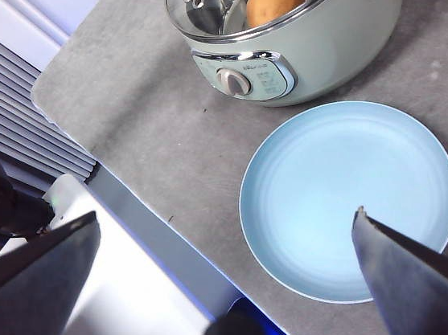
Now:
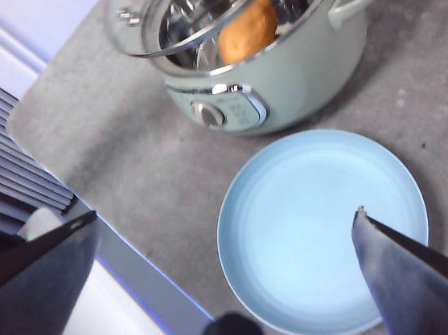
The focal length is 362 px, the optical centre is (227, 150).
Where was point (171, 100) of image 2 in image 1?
[196, 67]
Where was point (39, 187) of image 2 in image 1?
[60, 159]
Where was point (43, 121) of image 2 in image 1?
[67, 90]
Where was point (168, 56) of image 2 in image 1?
[194, 22]
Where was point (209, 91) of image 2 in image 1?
[236, 58]
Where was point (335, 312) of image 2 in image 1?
[356, 280]
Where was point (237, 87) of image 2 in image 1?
[266, 54]
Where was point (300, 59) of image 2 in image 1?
[333, 24]
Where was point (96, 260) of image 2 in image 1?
[118, 225]
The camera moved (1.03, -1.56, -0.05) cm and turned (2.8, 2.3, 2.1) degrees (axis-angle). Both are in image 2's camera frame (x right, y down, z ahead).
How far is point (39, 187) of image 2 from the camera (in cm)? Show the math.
Match in image 1: (60, 159)
Lens distortion: small
Corrected for the turn = (60, 159) rotated by (-2.8, -2.3, -2.1) degrees = (42, 184)
Parallax in x = 42 - 39 = 3 px, too small to triangulate
Depth ≈ 159.6 cm
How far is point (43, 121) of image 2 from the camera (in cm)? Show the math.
Match in image 1: (67, 90)
Lens distortion: small
Corrected for the turn = (67, 90) rotated by (-2.8, -2.3, -2.1) degrees = (49, 113)
Parallax in y = 113 - 121 = -8 px, too small to triangulate
Depth ≈ 71.1 cm
